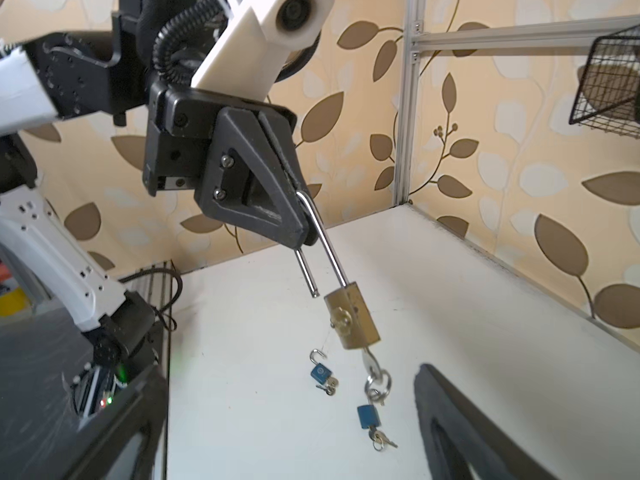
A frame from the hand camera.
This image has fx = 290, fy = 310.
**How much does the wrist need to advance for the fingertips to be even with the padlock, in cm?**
Roughly 3.3 cm.

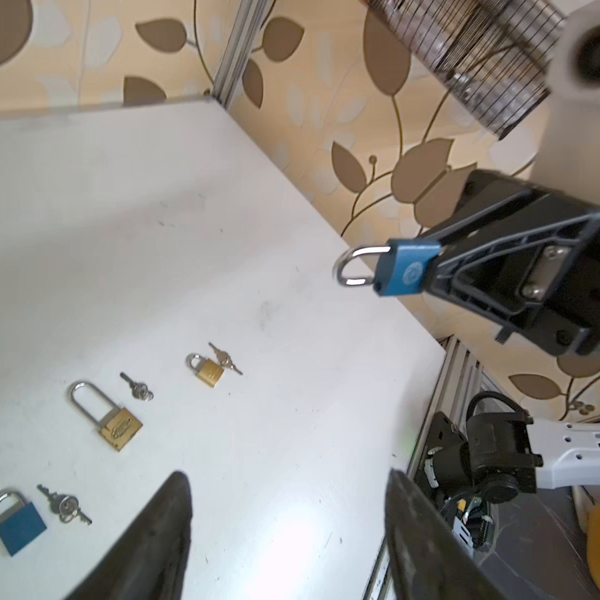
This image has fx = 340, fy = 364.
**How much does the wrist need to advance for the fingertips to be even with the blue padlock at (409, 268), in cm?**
Roughly 7.2 cm.

